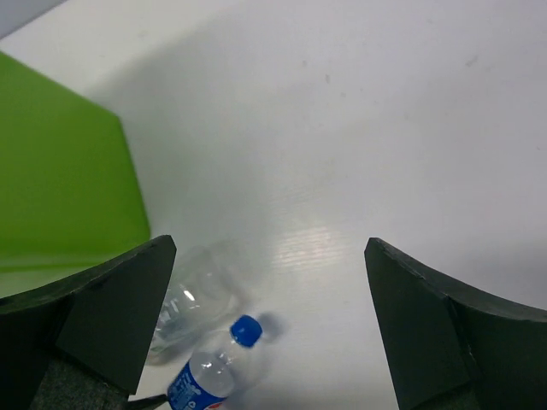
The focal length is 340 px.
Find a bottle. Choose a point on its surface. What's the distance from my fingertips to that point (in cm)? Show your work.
Where the fingertips would meet: at (267, 245), depth ≈ 14.9 cm
Bottle: at (217, 367), depth ≈ 37.1 cm
Forward = object depth − fingertip depth = 37.1 − 14.9 = 22.2 cm
Right of the fingertips ≈ -6.5 cm
Down from the fingertips ≈ 16.5 cm
Total distance = √(forward² + right² + down²) = √(22.2² + (-6.5)² + 16.5²) = 28.4 cm
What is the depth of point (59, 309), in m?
0.08
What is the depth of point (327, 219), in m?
0.36
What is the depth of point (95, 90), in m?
0.53
